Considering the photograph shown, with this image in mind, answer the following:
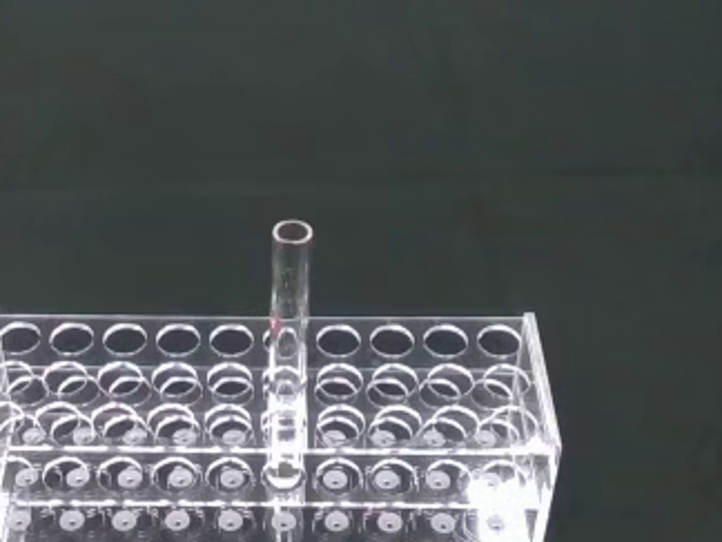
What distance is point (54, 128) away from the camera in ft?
2.745

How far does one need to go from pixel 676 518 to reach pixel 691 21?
0.440 meters

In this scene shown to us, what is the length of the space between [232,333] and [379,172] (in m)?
0.227

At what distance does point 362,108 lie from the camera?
34.12 inches

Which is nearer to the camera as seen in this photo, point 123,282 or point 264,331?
point 264,331

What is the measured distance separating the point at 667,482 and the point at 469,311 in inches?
5.48

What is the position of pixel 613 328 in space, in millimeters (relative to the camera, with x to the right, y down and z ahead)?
(131, 30, 725)

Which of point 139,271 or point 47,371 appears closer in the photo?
point 47,371

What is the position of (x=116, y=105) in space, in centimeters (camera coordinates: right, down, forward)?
(-15.6, -10.6, 85.8)

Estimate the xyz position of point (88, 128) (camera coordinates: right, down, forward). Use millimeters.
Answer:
(-170, -89, 838)

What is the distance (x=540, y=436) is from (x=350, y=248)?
0.216m

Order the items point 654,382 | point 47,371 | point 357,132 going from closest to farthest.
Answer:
1. point 47,371
2. point 654,382
3. point 357,132

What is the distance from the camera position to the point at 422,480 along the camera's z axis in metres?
0.594

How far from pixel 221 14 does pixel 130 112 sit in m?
0.130

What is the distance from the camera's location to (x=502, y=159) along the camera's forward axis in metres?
0.833

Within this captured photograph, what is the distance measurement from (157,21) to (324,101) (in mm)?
150

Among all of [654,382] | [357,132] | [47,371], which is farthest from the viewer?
[357,132]

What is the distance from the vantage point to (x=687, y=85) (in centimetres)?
90.1

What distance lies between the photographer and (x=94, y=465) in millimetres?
585

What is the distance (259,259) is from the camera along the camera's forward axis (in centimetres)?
75.3

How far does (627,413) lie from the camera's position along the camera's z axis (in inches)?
26.82

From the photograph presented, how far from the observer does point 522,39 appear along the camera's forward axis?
3.066 ft
